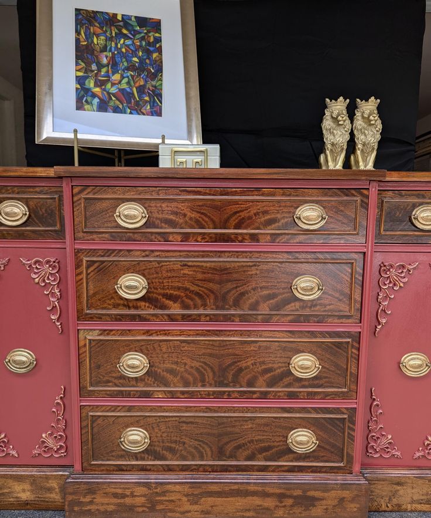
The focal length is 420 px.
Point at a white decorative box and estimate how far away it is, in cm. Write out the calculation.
Pixel: (189, 155)
Edge pixels: (158, 155), (219, 155)
Size in the image = 219 − 158 = 61 px
True size ≈ 13.8 cm
Depth = focal length × true size ÷ size in the image = 420 × 13.8 ÷ 61 = 95.0 cm
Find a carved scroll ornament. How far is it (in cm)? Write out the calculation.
Pixel: (388, 282)
Edge pixels: (374, 334), (399, 263)
Size in the image = √((399 − 374)² + (334 − 263)²) = 75 px
True size ≈ 16.6 cm
Depth = focal length × true size ÷ size in the image = 420 × 16.6 ÷ 75 = 93.0 cm
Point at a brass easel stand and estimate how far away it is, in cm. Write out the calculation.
Pixel: (115, 156)
Edge pixels: (73, 150), (155, 156)
Size in the image = √((155 − 73)² + (156 − 150)²) = 82 px
True size ≈ 22.5 cm
Depth = focal length × true size ÷ size in the image = 420 × 22.5 ÷ 82 = 115.2 cm
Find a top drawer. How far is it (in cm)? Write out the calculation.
Pixel: (221, 215)
Edge pixels: (76, 213), (364, 215)
Size in the image = √((364 − 76)² + (215 − 213)²) = 288 px
True size ≈ 59.7 cm
Depth = focal length × true size ÷ size in the image = 420 × 59.7 ÷ 288 = 87.1 cm
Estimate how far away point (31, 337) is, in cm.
92.1
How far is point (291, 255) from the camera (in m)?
0.871
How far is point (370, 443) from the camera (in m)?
0.947
